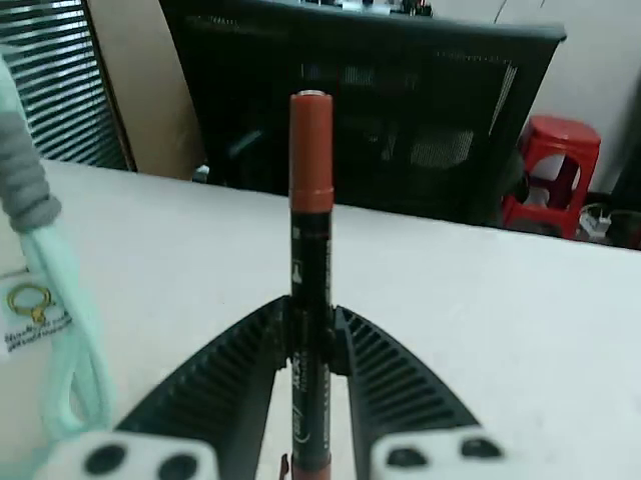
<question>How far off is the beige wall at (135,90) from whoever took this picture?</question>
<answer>1.055 metres.</answer>
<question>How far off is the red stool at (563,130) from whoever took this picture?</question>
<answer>1.698 metres.</answer>
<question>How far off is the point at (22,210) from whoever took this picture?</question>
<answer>0.150 metres.</answer>
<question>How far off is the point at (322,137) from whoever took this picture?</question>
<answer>0.117 metres.</answer>
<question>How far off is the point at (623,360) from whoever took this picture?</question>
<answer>0.338 metres.</answer>
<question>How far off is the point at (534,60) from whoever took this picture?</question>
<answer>0.434 metres.</answer>
